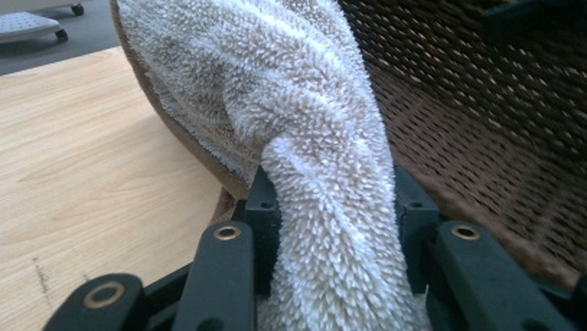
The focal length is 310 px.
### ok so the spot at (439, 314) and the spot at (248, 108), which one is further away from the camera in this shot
spot at (248, 108)

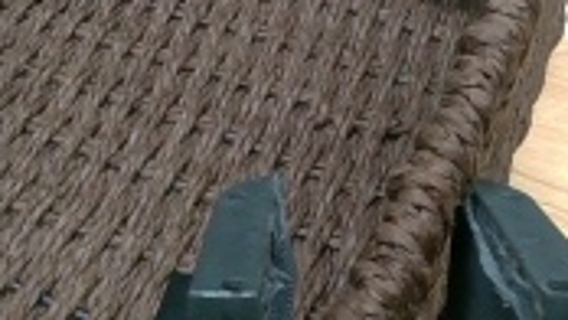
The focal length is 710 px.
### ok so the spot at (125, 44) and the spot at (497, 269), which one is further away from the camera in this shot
spot at (125, 44)

